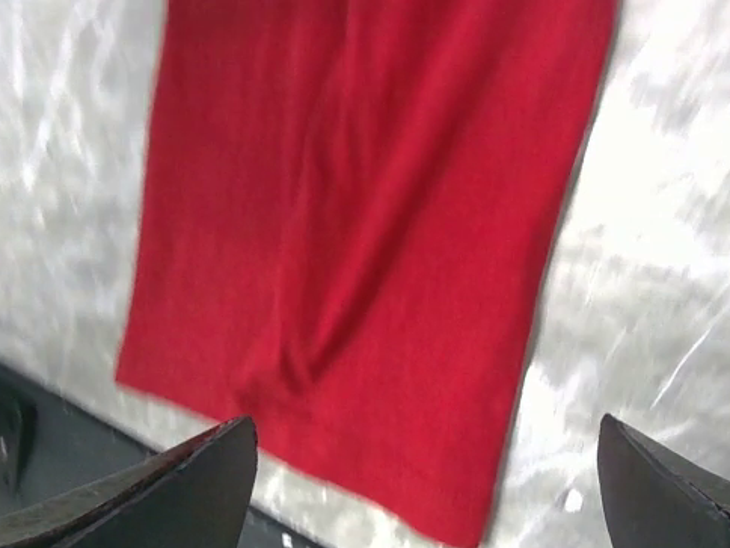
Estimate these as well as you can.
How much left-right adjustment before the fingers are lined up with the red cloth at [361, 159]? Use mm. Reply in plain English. In the left-right direction, the red cloth at [361, 159] is displaced from the claw by 31 mm to the left.
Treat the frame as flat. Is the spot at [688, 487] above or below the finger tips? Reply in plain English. In the frame, the spot at [688, 487] is below the finger tips.
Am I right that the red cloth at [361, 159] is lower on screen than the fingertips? No.
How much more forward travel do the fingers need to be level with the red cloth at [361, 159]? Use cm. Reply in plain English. For the fingertips to be even with the red cloth at [361, 159], the arm must advance 14.1 cm.
